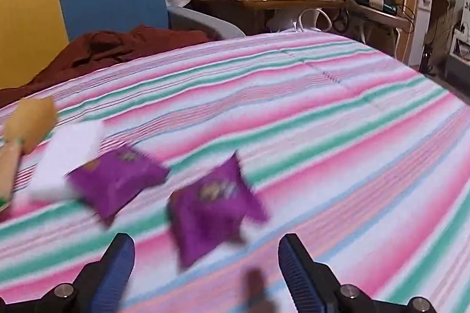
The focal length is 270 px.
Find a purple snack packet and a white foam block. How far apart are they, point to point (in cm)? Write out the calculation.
Purple snack packet: pixel (207, 210), depth: about 14.5 cm
White foam block: pixel (75, 143), depth: about 23.1 cm
Gap across the image: about 13.2 cm
Depth gap = 23.1 - 14.5 = 8.6 cm
Total distance = sqrt(gap across the image^2 + depth gap^2) = sqrt(13.2^2 + 8.6^2) = 15.8 cm
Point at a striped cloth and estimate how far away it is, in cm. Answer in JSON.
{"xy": [398, 188], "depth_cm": 17.9}
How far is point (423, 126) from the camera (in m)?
0.242
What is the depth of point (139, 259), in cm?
15.8
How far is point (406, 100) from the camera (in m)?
0.288
